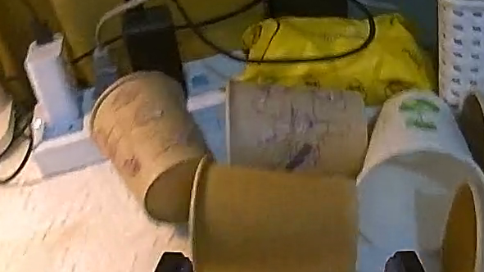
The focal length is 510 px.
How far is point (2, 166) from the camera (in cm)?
37.1
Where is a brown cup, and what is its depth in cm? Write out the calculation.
Pixel: (142, 125)
Opposite edges: (119, 175), (192, 119)
Size in the image = sqrt((192 - 119)^2 + (175 - 119)^2) = 92 px
Actual size ≈ 5.7 cm
Distance = focal length * actual size / size in the image = 510 * 5.7 / 92 = 31.6 cm
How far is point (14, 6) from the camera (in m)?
0.370
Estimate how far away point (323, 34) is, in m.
0.348
